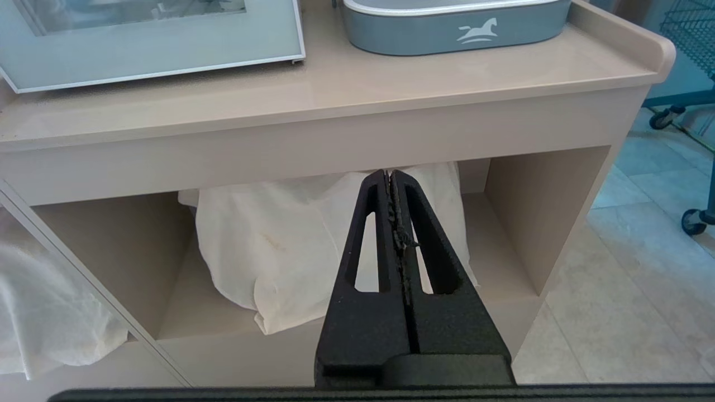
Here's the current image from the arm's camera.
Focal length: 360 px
Depth-wise, which is further back, the spot at pixel (668, 367) or the spot at pixel (505, 42)?
Comparing the spot at pixel (668, 367) with the spot at pixel (505, 42), the object at greater depth is the spot at pixel (668, 367).
The spot at pixel (432, 139) and the spot at pixel (697, 70): which is further from the camera?
As for the spot at pixel (432, 139) and the spot at pixel (697, 70), the farther away is the spot at pixel (697, 70).
How much distance separates the camera from the spot at pixel (545, 357)? Roughly is fine.
The spot at pixel (545, 357) is at a depth of 107 cm.
What's the camera depth reading for the spot at pixel (253, 220)? Roughly is fine.
In this image, the depth of the spot at pixel (253, 220) is roughly 66 cm.
Need depth of the spot at pixel (634, 223) from the camera. Roughly is fine.
The distance from the camera to the spot at pixel (634, 223) is 139 cm.
